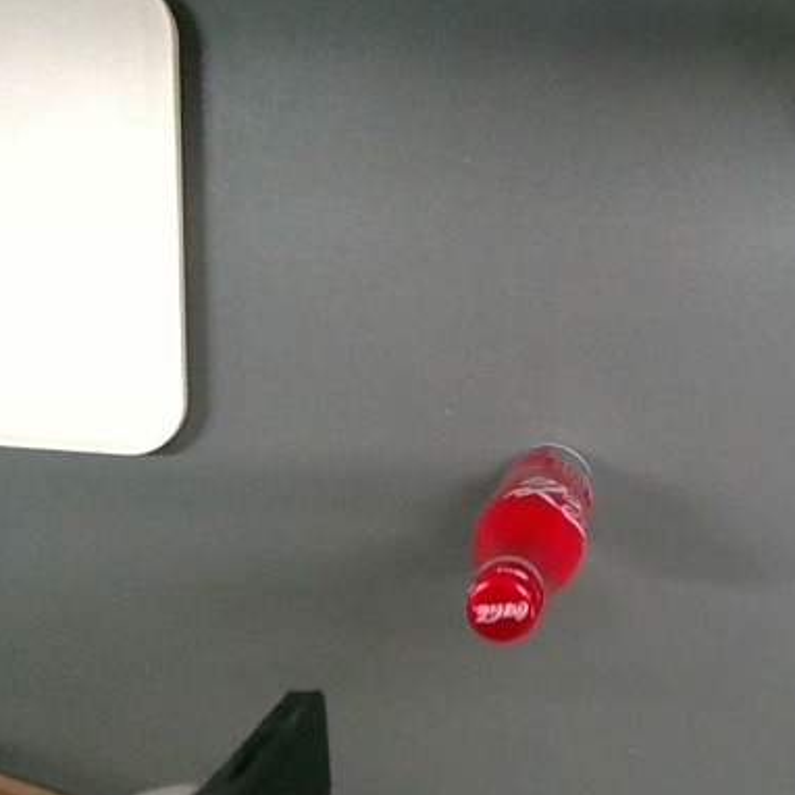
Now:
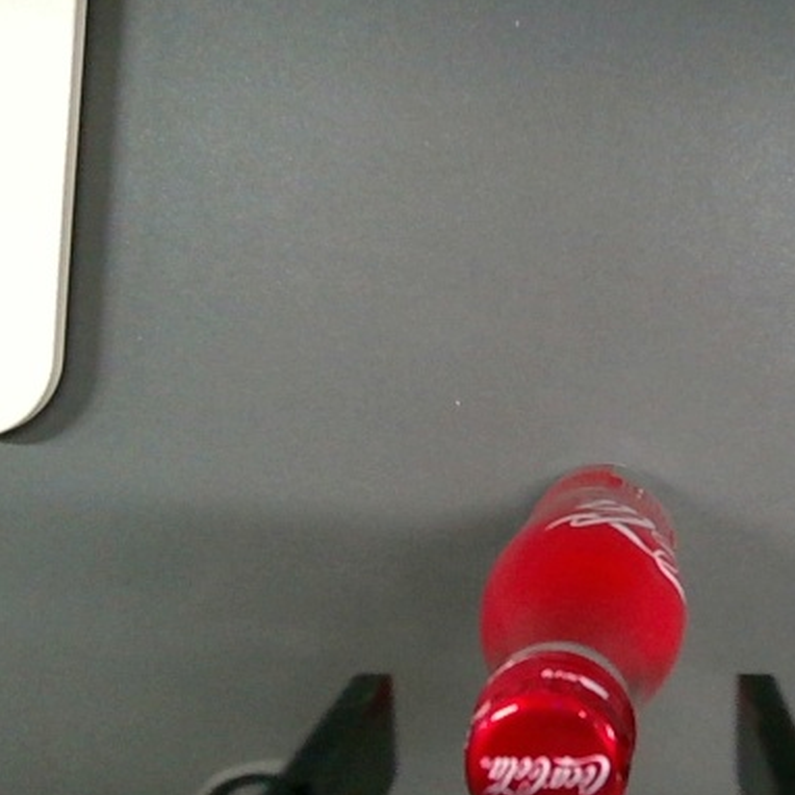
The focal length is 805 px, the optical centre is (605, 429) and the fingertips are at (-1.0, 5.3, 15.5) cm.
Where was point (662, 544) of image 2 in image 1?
[571, 501]
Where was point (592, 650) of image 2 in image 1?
[522, 561]
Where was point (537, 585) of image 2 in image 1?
[498, 530]
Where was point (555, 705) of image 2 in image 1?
[502, 586]
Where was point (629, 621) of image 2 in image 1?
[546, 547]
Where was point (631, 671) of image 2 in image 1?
[545, 572]
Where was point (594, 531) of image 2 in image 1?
[528, 498]
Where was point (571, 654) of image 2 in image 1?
[510, 563]
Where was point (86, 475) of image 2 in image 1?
[209, 469]
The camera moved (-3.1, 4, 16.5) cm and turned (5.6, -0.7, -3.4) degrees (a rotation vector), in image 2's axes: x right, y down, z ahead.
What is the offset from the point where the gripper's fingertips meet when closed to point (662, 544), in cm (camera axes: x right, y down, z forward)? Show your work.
Match in image 1: (571, 501)
Lens distortion: small
Without the rotation = (571, 501) rotated by (-5.6, 0.7, 3.4) degrees = (574, 579)
Disparity in x = 574 - 662 = -88 px
Pixels from centre = 574 - 605 = -31 px
Depth = (focal length × move right - pixels from centre × move ahead) / disparity = (805 × (-3.1) - (-31) × 16.5) / (-88) = (-2495.5 - (-511.5)) / (-88) = -1984 / (-88) = 22.5 cm
Right of the camera = (x - centre x) × depth / focal length = (662 - 605) × 22.5 / 805 = 1.6 cm
Down from the camera = (y - centre y) × depth / focal length = (544 - 429) × 22.5 / 805 = 3.2 cm
Offset = (right, down, depth) - fingertips = (1.6, 3.2, 22.5) - (-1.0, 5.3, 15.5) = (2.6, -2.1, 7.0) cm
Between the fingers? no
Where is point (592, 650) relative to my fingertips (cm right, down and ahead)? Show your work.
Match in image 1: (522, 561)
Lens distortion: small
Without the rotation = (522, 561) rotated by (-5.6, 0.7, 3.4) degrees = (520, 638)
Disparity in x = 520 - 592 = -72 px
Pixels from centre = 520 - 605 = -85 px
Depth = (focal length × move right - pixels from centre × move ahead) / disparity = (805 × (-3.1) - (-85) × 16.5) / (-72) = (-2495.5 - (-1402.5)) / (-72) = -1093 / (-72) = 15.2 cm
Right of the camera = (x - centre x) × depth / focal length = (592 - 605) × 15.2 / 805 = -0.2 cm
Down from the camera = (y - centre y) × depth / focal length = (650 - 429) × 15.2 / 805 = 4.2 cm
Offset = (right, down, depth) - fingertips = (-0.2, 4.2, 15.2) - (-1.0, 5.3, 15.5) = (0.8, -1.1, -0.3) cm
Between the fingers? maybe
